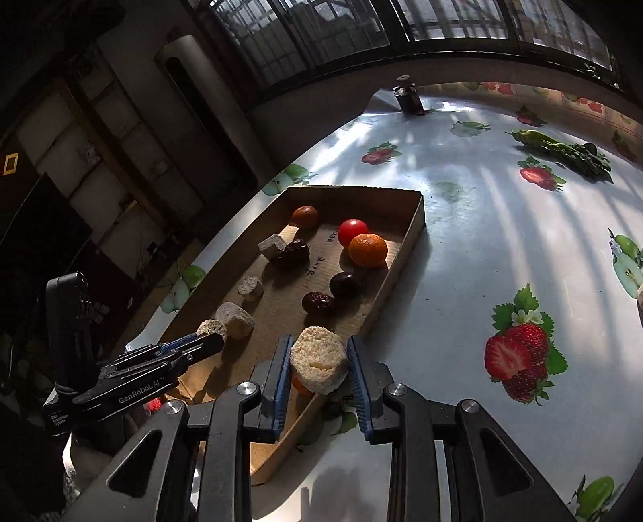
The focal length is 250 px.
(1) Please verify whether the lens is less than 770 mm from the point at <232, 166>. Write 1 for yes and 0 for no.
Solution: 0
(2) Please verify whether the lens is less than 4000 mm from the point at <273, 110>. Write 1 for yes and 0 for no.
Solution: 1
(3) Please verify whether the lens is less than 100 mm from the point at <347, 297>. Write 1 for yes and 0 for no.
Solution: 0
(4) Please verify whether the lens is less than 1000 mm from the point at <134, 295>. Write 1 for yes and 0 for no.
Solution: 0
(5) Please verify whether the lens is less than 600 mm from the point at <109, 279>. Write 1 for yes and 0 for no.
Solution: 0
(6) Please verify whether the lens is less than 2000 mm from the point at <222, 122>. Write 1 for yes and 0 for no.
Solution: 1
